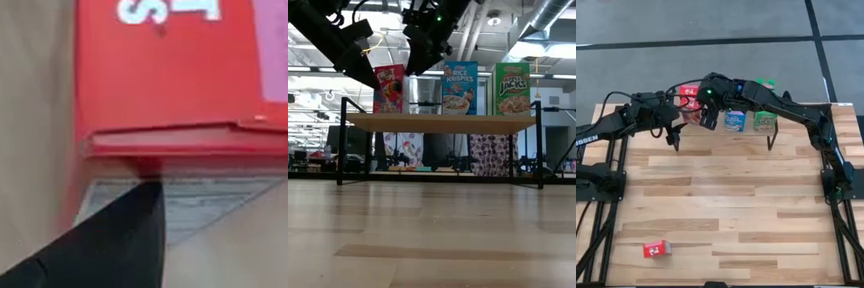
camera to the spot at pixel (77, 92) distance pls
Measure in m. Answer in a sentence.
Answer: It's about 0.096 meters away.
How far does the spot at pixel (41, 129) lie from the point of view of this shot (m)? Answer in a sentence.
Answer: The depth is 0.216 meters.
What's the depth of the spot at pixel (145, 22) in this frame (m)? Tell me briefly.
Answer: 0.099 meters, roughly.
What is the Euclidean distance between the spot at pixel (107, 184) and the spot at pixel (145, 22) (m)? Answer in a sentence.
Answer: It comes to 0.030 meters.
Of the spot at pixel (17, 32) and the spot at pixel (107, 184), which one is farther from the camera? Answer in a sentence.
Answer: It would be the spot at pixel (17, 32).
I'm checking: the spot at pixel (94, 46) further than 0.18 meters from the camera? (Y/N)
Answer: N
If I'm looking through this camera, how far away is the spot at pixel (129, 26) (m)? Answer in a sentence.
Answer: It's roughly 0.099 meters from the lens.
